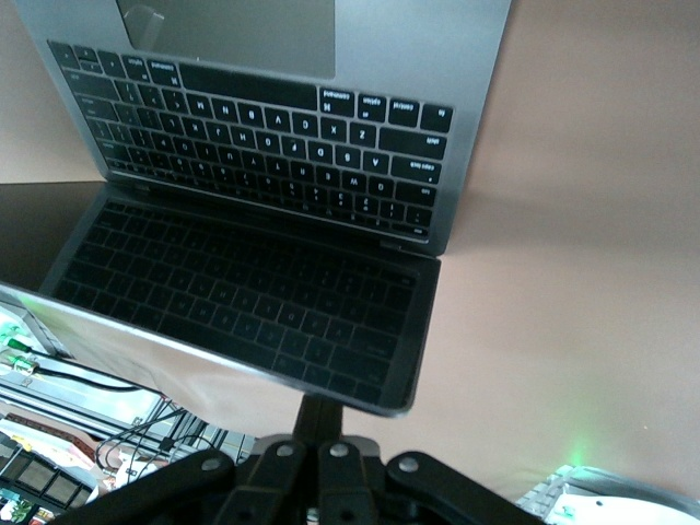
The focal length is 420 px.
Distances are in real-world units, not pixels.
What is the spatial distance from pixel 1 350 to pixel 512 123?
0.841 metres

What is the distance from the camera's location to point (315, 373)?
232 millimetres

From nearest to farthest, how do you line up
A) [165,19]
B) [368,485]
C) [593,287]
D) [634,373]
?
[368,485]
[165,19]
[593,287]
[634,373]

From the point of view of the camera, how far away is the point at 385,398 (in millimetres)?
221

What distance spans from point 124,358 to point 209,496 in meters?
0.695

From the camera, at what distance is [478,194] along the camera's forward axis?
27.8cm

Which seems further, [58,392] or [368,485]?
[58,392]

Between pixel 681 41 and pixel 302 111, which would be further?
pixel 302 111

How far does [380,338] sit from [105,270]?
0.623 feet

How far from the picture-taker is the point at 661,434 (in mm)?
408

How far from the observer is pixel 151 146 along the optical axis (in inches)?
12.74

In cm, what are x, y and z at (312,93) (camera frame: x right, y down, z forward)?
(-2.4, -10.2, 25.2)

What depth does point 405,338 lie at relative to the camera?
0.254 metres

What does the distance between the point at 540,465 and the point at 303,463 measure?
1.730 feet

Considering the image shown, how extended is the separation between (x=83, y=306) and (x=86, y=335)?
1.673 ft

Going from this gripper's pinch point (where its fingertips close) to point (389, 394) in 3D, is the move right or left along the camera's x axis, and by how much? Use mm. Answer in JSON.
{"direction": "right", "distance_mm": 30}

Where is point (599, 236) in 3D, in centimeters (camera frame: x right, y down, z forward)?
(16.1, -1.8, 27.4)

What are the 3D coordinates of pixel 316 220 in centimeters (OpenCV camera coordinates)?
(-2.8, -3.4, 32.8)

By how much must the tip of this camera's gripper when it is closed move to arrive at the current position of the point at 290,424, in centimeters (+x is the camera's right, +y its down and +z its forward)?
(-8.9, 19.8, 51.4)

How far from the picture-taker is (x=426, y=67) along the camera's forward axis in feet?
0.731

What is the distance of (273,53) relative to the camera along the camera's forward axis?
9.48 inches

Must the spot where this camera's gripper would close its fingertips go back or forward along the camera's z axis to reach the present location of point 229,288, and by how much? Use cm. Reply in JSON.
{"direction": "forward", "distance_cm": 11.7}

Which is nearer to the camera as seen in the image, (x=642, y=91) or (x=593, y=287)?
(x=642, y=91)

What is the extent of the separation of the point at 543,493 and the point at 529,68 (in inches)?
23.54

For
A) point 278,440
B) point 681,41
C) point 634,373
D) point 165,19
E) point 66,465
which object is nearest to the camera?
point 278,440

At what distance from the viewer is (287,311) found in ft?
0.878

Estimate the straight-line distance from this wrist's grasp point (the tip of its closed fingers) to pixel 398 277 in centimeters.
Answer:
14.8
